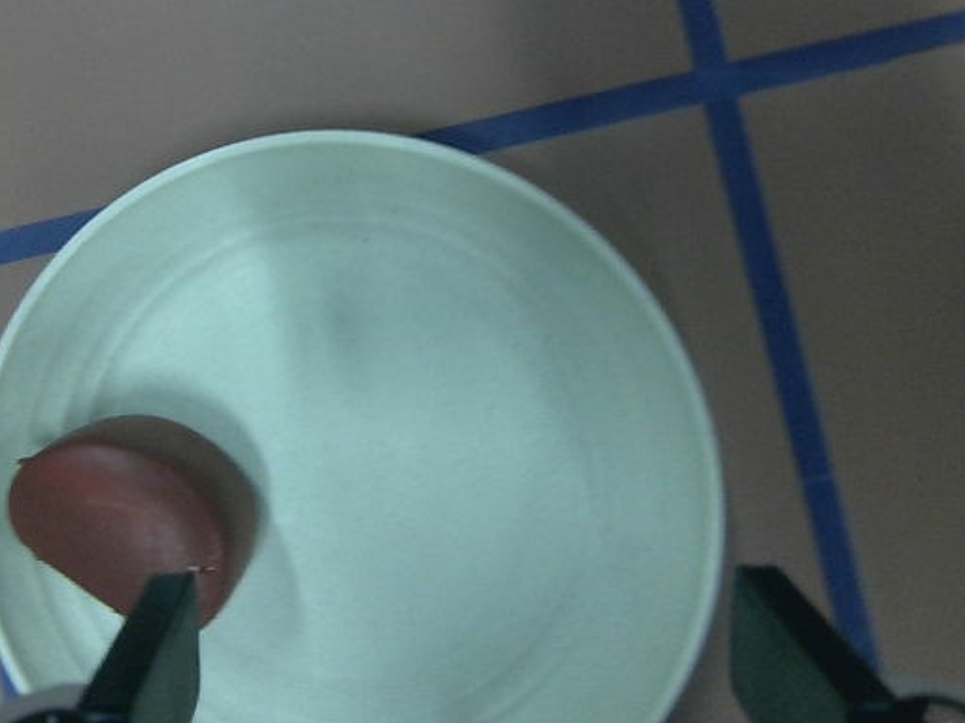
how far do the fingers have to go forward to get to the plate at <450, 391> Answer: About 9.2 centimetres.
